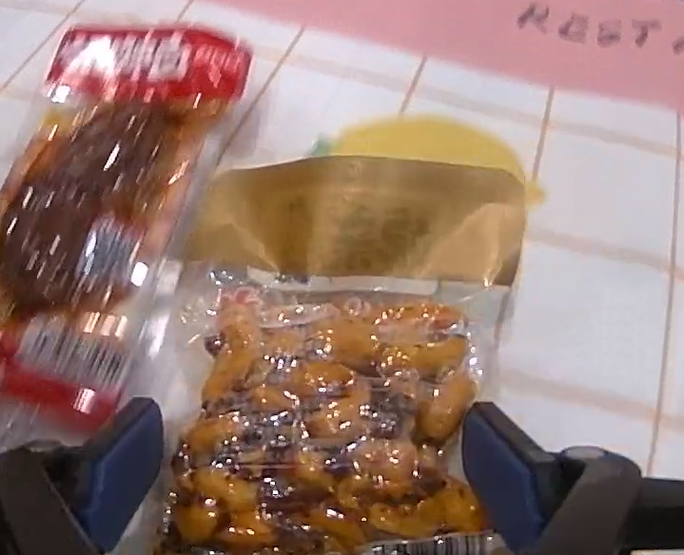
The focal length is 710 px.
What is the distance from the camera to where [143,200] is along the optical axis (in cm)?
17.4

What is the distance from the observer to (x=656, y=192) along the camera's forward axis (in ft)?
0.667

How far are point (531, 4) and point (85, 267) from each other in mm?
197

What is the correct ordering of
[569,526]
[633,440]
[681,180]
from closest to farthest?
[569,526] < [633,440] < [681,180]

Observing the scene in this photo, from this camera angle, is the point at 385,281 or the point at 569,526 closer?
the point at 569,526

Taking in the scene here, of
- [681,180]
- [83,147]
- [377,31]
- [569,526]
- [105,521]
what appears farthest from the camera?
[377,31]

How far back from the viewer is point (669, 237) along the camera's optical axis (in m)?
0.194

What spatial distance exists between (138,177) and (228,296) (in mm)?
60

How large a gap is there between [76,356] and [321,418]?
0.066 meters

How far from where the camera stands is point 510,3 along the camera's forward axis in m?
0.259

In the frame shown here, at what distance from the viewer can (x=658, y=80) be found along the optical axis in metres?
0.235

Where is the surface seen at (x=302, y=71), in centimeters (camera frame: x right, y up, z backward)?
(-1.3, 6.8, -23.1)

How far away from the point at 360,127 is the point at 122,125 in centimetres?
7.2

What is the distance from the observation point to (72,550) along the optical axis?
6.8cm

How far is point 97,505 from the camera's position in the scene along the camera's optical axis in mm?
96

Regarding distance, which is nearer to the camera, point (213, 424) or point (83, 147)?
point (213, 424)

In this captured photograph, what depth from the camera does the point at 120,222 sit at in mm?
170

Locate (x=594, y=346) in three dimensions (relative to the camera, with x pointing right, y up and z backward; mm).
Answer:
(64, -18, -173)

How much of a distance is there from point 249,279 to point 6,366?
6.3 cm

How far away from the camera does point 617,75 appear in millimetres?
235

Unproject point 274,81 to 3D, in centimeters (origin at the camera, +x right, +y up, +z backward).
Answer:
(-2.2, 6.4, -22.8)

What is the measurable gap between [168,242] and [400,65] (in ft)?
0.353
